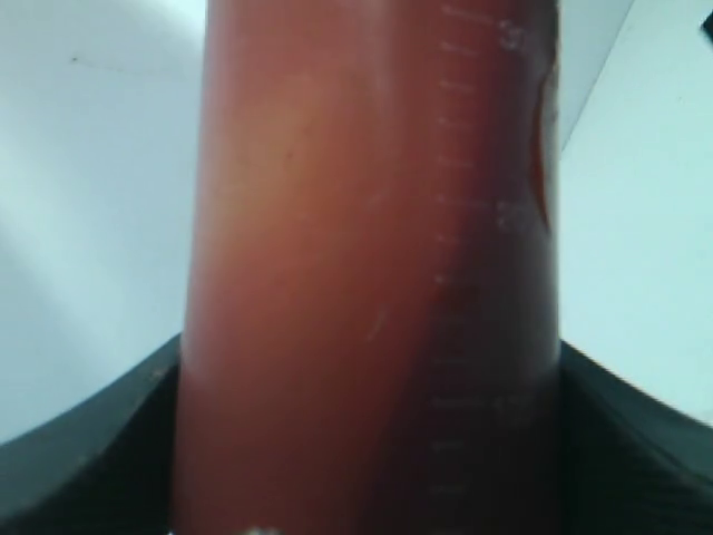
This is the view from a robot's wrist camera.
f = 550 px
Is the distance from the camera to the bottle at pixel <368, 269> greater than the distance to pixel <116, 337>?
(a) Yes
(b) No
=> b
i need the depth for pixel <126, 89>
(a) 0.638 m
(b) 0.404 m
(c) 0.256 m
(d) 1.008 m
=> b
Note to self: check how much farther pixel <169, 77> is from the camera than pixel <560, 465>.
(a) 0.191 m
(b) 0.324 m
=> b
